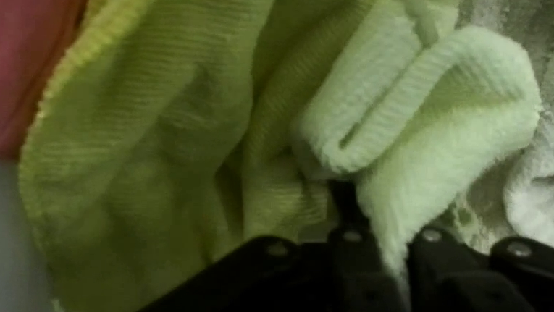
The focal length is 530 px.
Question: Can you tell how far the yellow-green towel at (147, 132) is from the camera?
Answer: Maybe 14.0 cm.

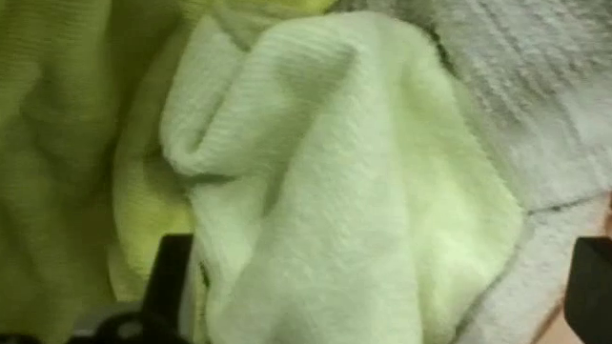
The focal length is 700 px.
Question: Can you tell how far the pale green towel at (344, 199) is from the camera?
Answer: Maybe 18.5 cm.

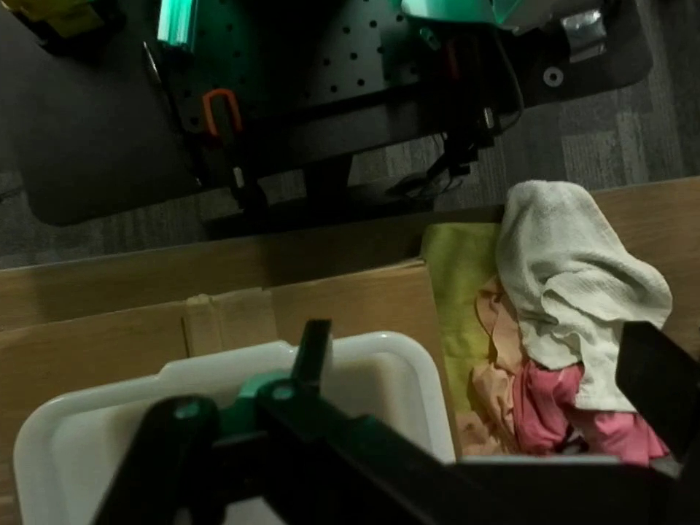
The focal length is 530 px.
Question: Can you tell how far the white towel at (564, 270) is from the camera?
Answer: Maybe 70.3 cm.

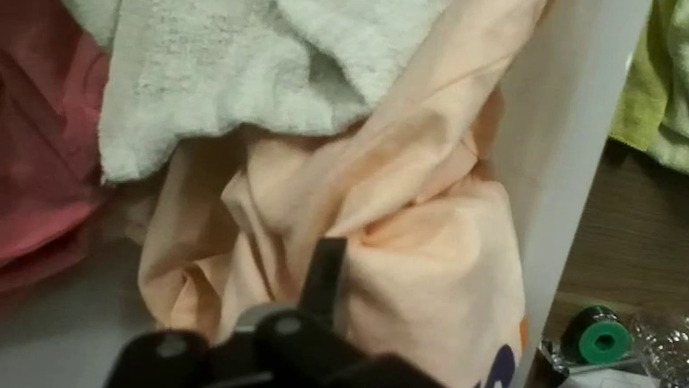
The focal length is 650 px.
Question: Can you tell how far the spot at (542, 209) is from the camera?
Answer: Maybe 19.6 cm.

